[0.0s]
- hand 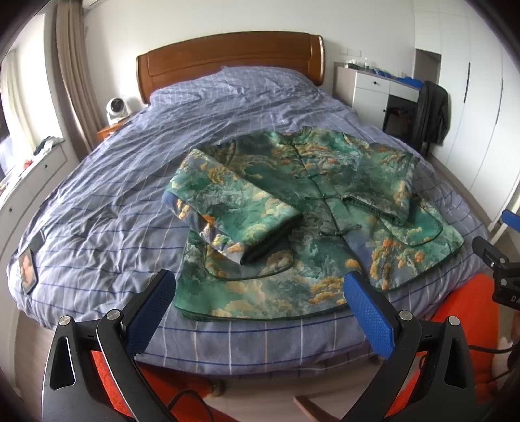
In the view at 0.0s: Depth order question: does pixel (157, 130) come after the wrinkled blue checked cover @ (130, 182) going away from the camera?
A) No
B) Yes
B) Yes
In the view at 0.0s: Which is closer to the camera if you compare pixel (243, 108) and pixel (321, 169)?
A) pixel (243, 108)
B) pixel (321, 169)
B) pixel (321, 169)
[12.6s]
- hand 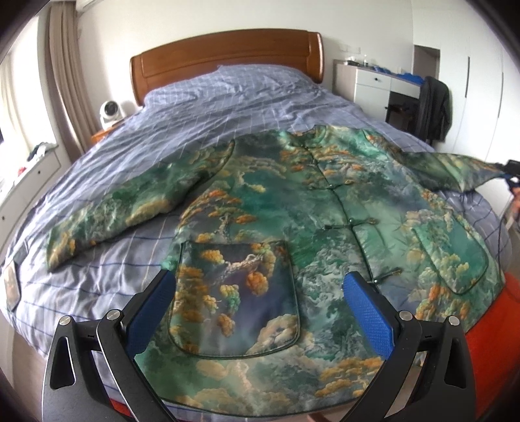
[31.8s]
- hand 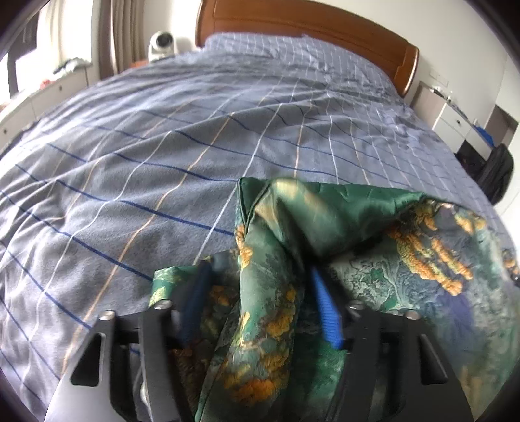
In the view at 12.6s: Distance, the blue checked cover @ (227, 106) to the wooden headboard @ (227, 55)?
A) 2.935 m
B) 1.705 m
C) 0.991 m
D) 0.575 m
C) 0.991 m
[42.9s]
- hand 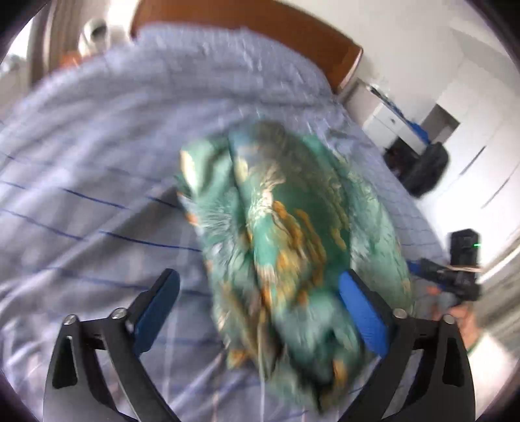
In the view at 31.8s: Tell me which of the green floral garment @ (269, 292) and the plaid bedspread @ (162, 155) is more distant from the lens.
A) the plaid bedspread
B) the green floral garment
A) the plaid bedspread
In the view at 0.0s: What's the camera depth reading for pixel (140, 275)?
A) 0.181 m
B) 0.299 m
B) 0.299 m
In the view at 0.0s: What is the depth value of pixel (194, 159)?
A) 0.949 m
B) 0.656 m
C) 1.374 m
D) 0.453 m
D) 0.453 m
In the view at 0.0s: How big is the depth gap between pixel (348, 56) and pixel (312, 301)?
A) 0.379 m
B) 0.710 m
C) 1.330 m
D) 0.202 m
C) 1.330 m
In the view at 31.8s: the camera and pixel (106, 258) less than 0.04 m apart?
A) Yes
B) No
B) No
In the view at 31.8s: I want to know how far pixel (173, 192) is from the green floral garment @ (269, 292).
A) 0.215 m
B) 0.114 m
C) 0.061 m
B) 0.114 m
